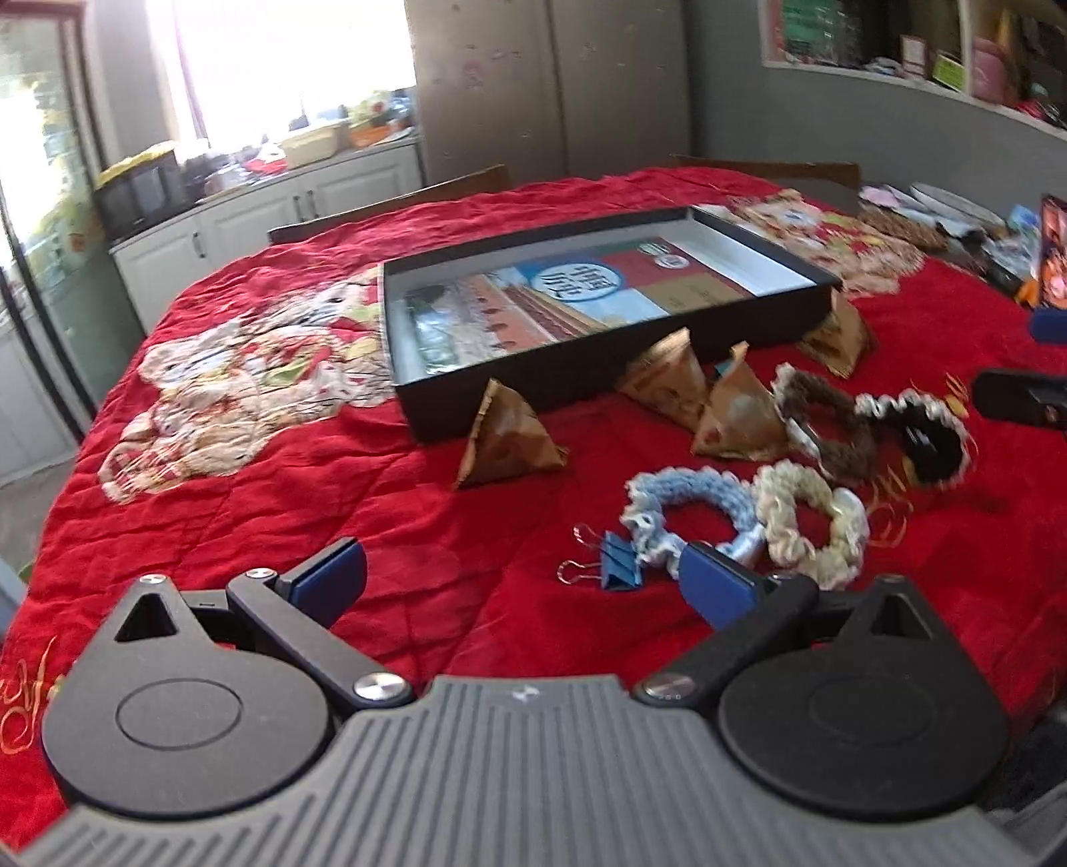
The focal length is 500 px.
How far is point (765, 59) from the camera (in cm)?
104.3
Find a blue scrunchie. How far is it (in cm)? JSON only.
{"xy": [672, 485], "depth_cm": 21.6}
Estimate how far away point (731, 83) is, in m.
1.23
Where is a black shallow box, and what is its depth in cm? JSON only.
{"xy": [557, 374], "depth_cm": 27.5}
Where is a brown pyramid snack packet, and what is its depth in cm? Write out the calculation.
Position in the image: (509, 443)
Endpoints: (471, 431), (565, 465)
Size in pixels = √((565 - 471)² + (465 - 431)²) = 100 px
Real size ≈ 4.8 cm
Depth = focal length × real size / size in pixels = 500 × 4.8 / 100 = 24.0 cm
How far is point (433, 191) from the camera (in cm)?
85.7
